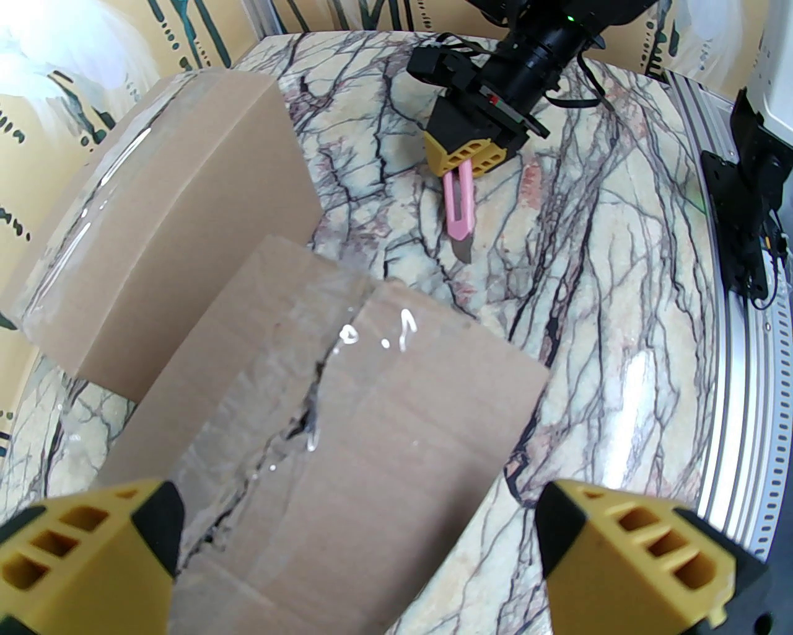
### The box at (202, 173): how do the jaws need to move on all three axes to get there? Reply in plain English.
Travel 8 cm to the left, 5 cm up and 17 cm forward.

